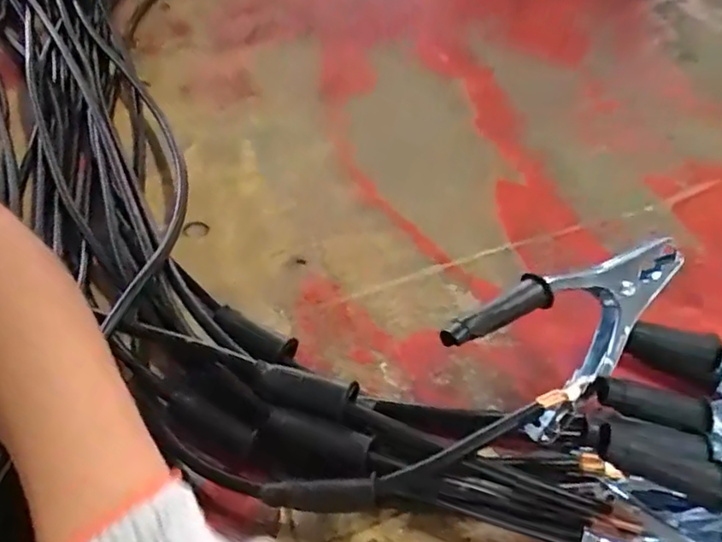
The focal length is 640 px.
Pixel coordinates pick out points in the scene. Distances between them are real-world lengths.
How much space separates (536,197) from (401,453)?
1.105ft

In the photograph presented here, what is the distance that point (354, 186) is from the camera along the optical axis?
579 millimetres

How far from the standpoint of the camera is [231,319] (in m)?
0.439

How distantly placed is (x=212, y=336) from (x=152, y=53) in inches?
17.57

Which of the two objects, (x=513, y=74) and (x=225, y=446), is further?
(x=513, y=74)

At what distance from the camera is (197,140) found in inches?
24.19

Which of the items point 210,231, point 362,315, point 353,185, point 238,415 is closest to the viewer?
point 238,415

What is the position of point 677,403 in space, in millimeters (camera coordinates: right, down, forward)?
(165, 69, 333)

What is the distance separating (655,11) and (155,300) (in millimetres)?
878

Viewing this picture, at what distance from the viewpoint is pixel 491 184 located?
609 millimetres

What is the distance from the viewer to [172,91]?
69.5cm

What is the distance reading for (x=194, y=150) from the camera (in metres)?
0.603

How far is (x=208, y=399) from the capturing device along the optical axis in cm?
38.0

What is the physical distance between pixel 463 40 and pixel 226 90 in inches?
14.17

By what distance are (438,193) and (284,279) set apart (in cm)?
23.0

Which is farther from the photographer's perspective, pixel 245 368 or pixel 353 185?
pixel 353 185

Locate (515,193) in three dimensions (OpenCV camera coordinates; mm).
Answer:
(145, -73, 598)

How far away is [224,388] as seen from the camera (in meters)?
0.377

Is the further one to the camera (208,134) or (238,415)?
(208,134)

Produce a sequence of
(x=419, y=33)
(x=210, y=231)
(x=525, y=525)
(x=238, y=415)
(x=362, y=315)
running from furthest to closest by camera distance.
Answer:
(x=419, y=33), (x=210, y=231), (x=362, y=315), (x=238, y=415), (x=525, y=525)

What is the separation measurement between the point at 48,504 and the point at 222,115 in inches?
19.25

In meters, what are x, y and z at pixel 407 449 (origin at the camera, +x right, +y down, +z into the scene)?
(0.025, 0.095, 0.340)

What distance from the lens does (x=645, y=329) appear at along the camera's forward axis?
0.367m
